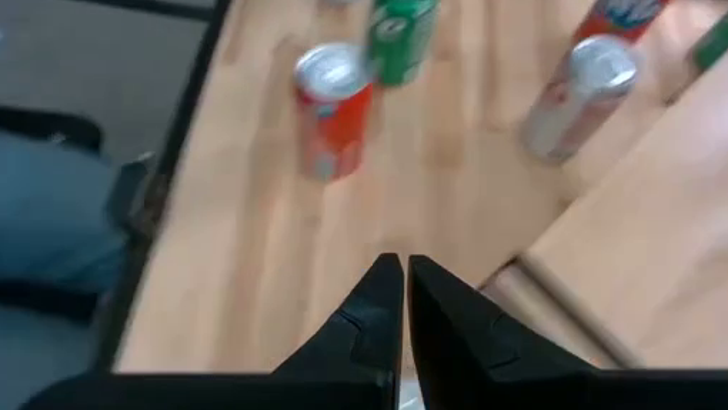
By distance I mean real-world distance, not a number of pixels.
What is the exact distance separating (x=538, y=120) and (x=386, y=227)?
17.9cm

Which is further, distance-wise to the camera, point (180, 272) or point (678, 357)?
point (180, 272)

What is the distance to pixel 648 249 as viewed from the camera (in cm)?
28.3

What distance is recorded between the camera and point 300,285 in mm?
403

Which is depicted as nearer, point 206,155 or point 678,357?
point 678,357

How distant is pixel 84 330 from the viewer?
1.919ft

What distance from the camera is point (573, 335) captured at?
233 millimetres

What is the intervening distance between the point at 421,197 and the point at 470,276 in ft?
0.287

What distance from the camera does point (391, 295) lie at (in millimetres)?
83

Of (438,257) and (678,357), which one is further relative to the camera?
(438,257)

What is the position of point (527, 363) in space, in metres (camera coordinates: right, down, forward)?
(0.021, 0.021, 0.060)

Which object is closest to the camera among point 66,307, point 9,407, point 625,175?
point 625,175

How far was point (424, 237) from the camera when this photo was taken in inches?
17.02

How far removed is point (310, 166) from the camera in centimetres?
42.9

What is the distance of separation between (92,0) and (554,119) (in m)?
1.788

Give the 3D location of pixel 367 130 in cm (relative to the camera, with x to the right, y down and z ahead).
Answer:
(0.4, -7.6, 47.8)

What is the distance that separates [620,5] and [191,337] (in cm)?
52.2

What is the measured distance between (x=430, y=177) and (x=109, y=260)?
46.8 centimetres

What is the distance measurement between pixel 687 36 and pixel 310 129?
52.8cm

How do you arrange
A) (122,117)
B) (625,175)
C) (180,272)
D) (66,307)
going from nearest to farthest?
(625,175)
(180,272)
(66,307)
(122,117)

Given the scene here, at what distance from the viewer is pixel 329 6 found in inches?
21.71

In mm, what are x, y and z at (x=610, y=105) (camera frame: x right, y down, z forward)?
(209, -85, 388)

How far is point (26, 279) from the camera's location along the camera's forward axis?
0.639m
